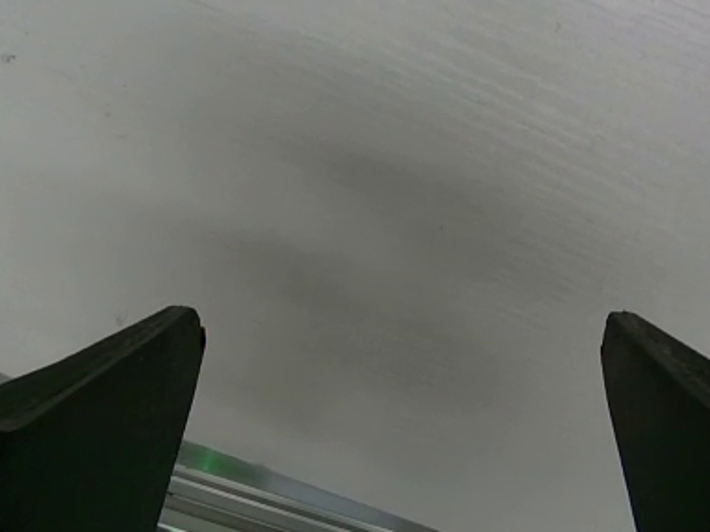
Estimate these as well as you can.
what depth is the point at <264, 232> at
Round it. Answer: 0.27m
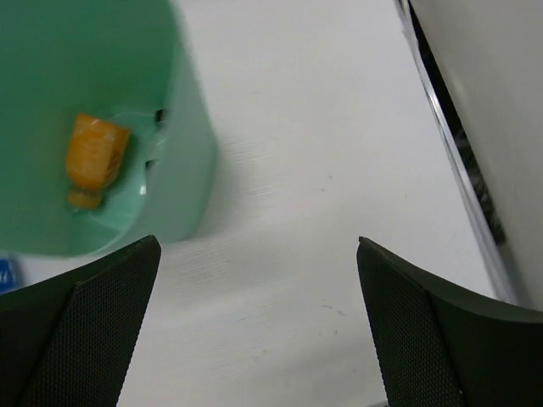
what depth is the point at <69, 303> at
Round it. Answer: 0.09m
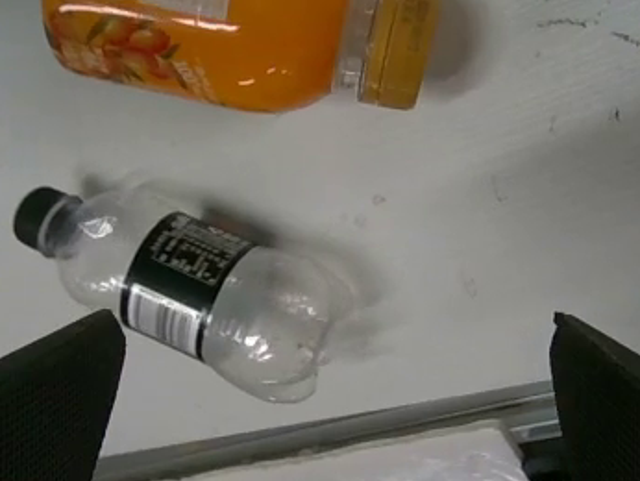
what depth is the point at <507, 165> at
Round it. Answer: 0.27m
